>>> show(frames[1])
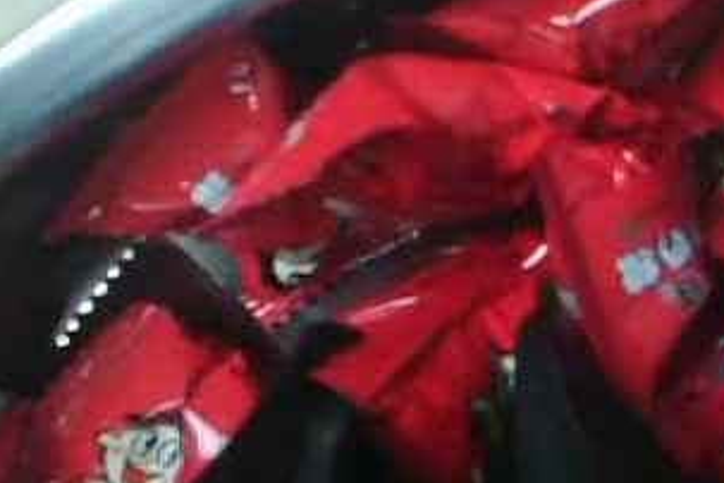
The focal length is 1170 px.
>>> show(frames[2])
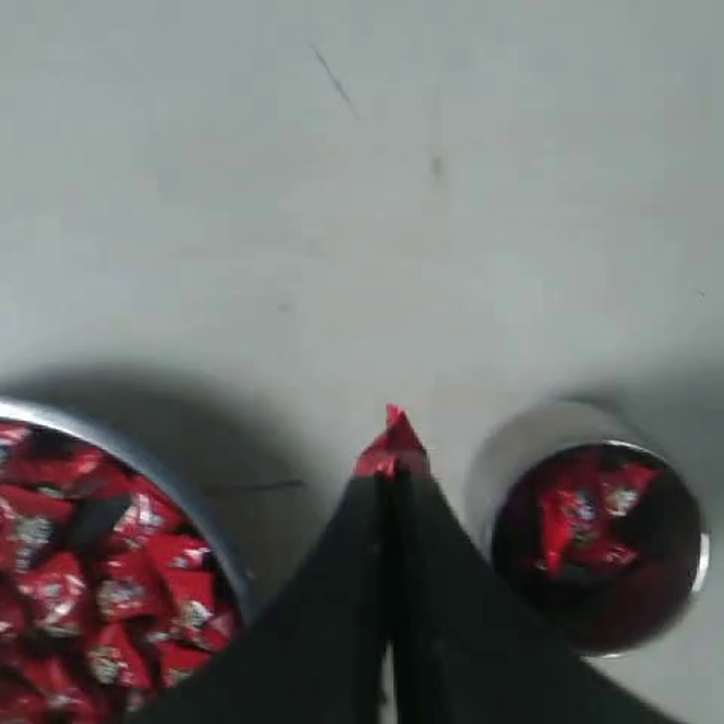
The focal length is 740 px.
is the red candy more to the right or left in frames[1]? Left.
